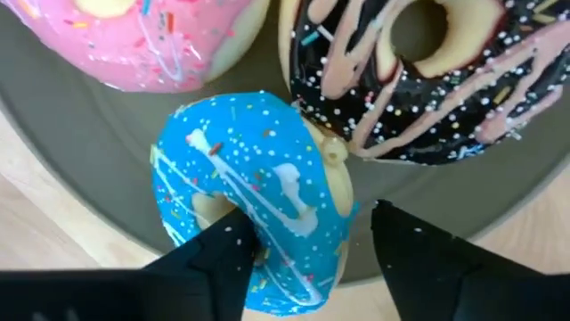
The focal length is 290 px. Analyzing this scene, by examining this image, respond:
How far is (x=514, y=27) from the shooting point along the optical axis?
78 mm

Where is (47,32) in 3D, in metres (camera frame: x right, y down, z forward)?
(-0.070, -0.038, 0.083)

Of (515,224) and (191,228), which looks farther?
(515,224)

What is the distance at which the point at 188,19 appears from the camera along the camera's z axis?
2.98 inches

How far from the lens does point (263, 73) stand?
0.12 meters

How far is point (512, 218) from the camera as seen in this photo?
139 millimetres

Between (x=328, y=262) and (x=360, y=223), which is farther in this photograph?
(x=360, y=223)

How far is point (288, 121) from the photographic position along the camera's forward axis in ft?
0.29

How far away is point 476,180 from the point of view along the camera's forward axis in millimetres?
120

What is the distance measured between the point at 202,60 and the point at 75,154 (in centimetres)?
7.9

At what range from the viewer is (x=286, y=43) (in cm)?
8.2

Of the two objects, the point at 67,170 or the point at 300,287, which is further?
the point at 67,170

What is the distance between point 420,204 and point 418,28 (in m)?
0.07

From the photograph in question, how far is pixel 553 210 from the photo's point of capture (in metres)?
0.14

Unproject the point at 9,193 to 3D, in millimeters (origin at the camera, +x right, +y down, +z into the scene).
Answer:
(-157, 18, 161)

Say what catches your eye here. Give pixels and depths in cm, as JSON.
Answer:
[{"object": "brown drizzled donut", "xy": [419, 80], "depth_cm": 8.6}, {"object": "blue donut", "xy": [250, 193], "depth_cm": 8.8}, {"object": "grey plate", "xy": [79, 178], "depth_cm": 12.2}, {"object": "pink donut", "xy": [142, 36], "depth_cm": 7.9}]

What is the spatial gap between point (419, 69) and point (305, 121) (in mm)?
38

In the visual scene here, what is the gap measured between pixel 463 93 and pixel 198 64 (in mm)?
80
